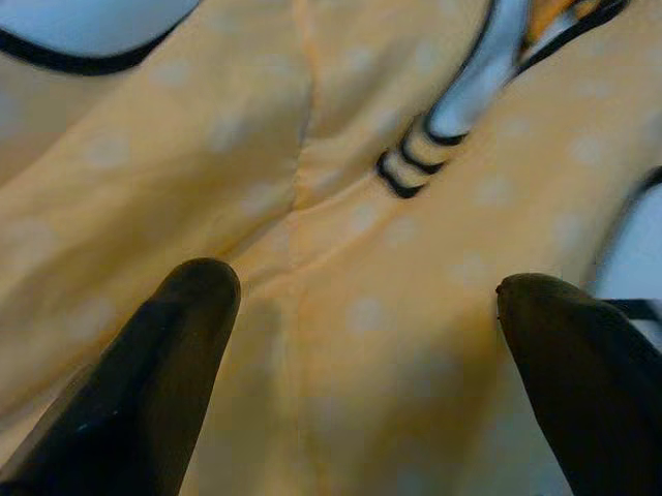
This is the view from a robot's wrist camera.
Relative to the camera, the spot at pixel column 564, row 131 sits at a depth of 14.5 centimeters.
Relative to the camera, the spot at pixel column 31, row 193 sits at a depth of 10.5 centimeters.
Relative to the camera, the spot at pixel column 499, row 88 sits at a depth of 16.0 centimeters.
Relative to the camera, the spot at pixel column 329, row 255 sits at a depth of 13.2 centimeters.
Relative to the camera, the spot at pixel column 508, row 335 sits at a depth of 9.7 centimeters.
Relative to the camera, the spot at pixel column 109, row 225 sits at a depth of 10.9 centimeters.
